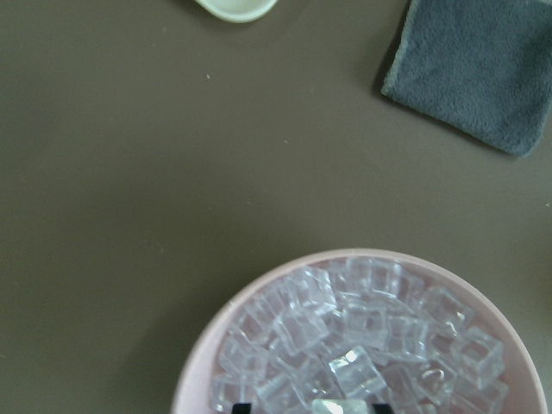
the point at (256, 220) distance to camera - 30 cm
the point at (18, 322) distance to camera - 29 cm
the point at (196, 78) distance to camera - 30 cm
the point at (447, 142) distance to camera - 30 cm
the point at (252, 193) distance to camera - 30 cm
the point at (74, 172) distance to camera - 29 cm
